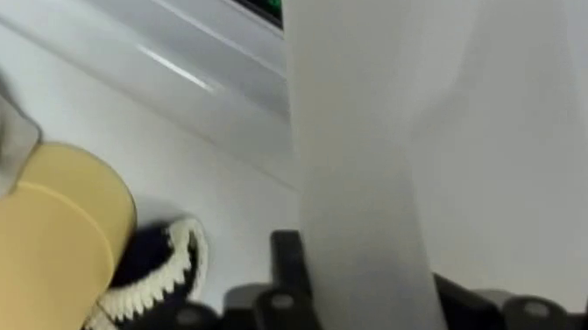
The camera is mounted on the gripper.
Question: What's the range from the camera to the handle @ (355, 193)? Use a full sentence.
Answer: The depth at the handle @ (355, 193) is 5.8 inches.

Question: Along the viewing direction, how far away is the spot at pixel (201, 228)? Use a full sentence.
Answer: The z-distance from the camera to the spot at pixel (201, 228) is 15.1 inches.

Question: distance from camera to the spot at pixel (263, 87)? Use a full sentence.
Answer: The picture puts the spot at pixel (263, 87) at a depth of 13.9 inches.

Question: I'd like the distance from the camera to the spot at pixel (336, 136). Use a full sentence.
Answer: The depth at the spot at pixel (336, 136) is 6.0 inches.

Question: Using depth, how far is the spot at pixel (263, 87) from the handle @ (355, 193)? Use a full sentence.
Answer: The spot at pixel (263, 87) and the handle @ (355, 193) sit about 8.4 inches from each other.

